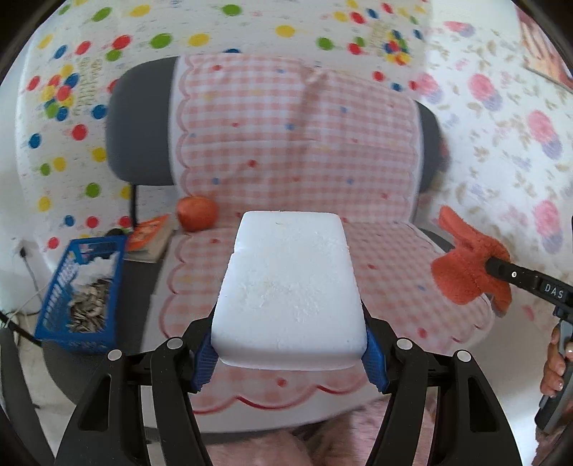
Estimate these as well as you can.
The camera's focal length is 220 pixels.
Query: Tell me the distance from the viewpoint to the orange fruit @ [197, 213]. Answer in millimetres.
Result: 374 millimeters
Query: Relative to the camera, is the point at [262, 364] nearer than the point at [158, 101]?
Result: Yes
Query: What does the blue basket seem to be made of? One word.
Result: Plastic
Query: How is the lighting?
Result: Bright and fairly even
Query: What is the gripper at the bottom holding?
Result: It is holding a white block with rounded edges between its two black fingers.
